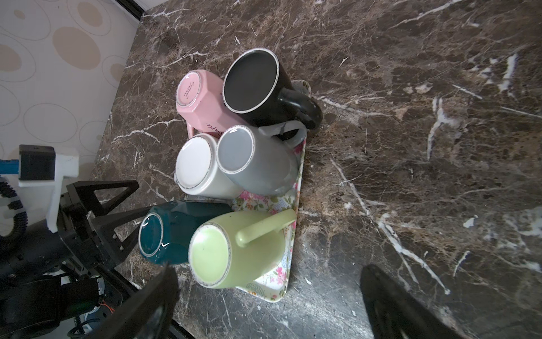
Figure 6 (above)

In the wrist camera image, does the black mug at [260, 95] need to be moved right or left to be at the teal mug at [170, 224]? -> Left
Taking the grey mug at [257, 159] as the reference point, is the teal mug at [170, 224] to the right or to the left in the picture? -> Left
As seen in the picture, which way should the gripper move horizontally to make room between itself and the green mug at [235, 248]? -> Right
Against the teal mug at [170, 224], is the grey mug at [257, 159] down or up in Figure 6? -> Up
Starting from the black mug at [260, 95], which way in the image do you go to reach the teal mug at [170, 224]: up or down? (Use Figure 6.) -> Down
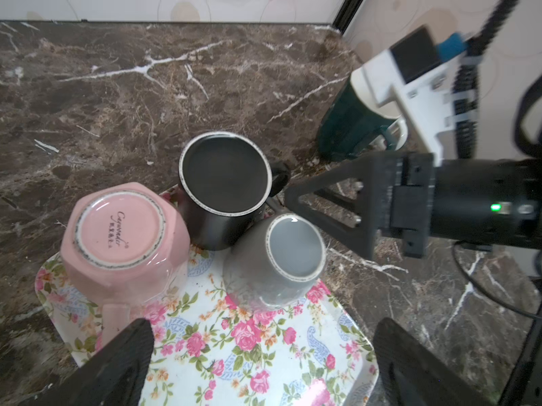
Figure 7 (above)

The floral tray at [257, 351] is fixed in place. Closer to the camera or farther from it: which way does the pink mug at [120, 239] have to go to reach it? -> Farther
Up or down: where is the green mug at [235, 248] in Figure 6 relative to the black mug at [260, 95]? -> Down
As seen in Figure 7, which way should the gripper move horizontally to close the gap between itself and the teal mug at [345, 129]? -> Right
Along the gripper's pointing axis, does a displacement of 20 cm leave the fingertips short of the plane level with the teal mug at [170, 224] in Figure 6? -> Nope
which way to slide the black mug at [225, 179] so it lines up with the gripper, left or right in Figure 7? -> Right
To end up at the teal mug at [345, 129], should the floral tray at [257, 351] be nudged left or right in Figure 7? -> Right
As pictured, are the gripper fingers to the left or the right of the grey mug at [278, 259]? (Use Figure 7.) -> Left
